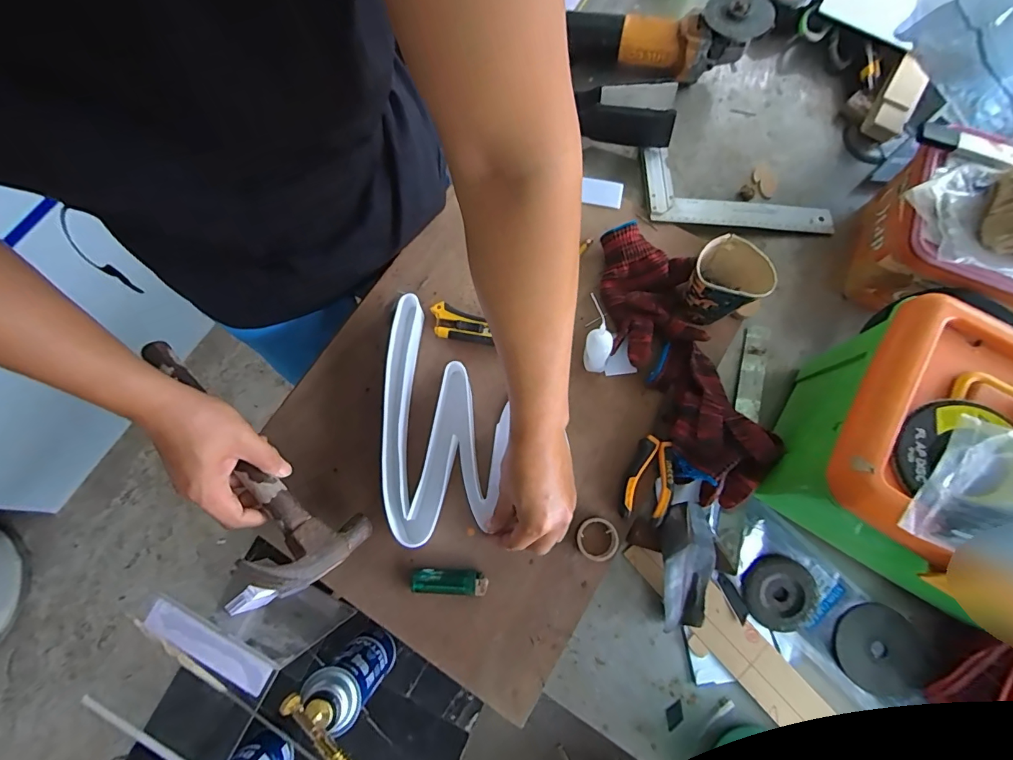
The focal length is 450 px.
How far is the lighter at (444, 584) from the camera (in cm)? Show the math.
Edges: (410, 580), (488, 583)
Physical span: about 8.5 cm
Span in pixels = sqrt((488 - 410)^2 + (583 - 580)^2) = 78 px
Distance = focal length * physical span / span in pixels = 450 * 8.5 / 78 = 49.0 cm
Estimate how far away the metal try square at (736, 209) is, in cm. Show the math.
Edges: (646, 197), (830, 212)
Physical span: about 25.2 cm
Span in pixels = sqrt((830 - 646)^2 + (212 - 197)^2) = 185 px
Distance = focal length * physical span / span in pixels = 450 * 25.2 / 185 = 61.3 cm
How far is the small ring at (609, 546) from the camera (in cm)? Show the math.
Edges: (597, 516), (597, 562)
Physical span: about 5.0 cm
Span in pixels = 562 - 516 = 46 px
Distance = focal length * physical span / span in pixels = 450 * 5.0 / 46 = 48.9 cm
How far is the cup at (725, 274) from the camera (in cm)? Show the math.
Edges: (684, 299), (768, 256)
Physical span: about 10.9 cm
Span in pixels = sqrt((768 - 684)^2 + (299 - 256)^2) = 94 px
Distance = focal length * physical span / span in pixels = 450 * 10.9 / 94 = 52.2 cm
